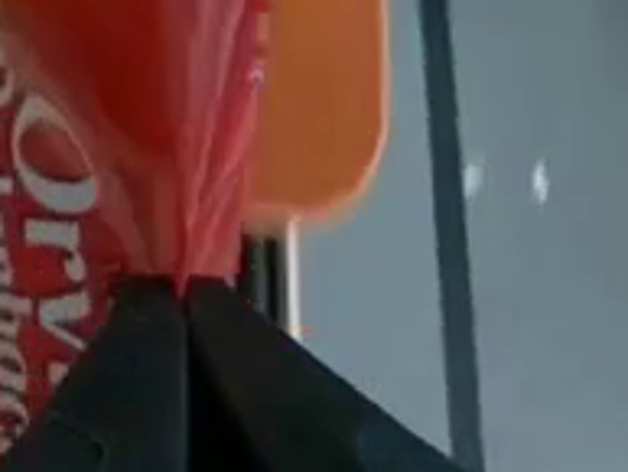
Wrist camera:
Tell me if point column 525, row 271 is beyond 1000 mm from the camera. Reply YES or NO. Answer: YES
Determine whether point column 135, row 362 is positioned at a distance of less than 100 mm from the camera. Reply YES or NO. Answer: YES
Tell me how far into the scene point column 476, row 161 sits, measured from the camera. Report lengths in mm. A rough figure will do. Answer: 1956 mm
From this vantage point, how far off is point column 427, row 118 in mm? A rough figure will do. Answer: 1893 mm
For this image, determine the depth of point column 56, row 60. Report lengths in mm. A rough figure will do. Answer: 121 mm
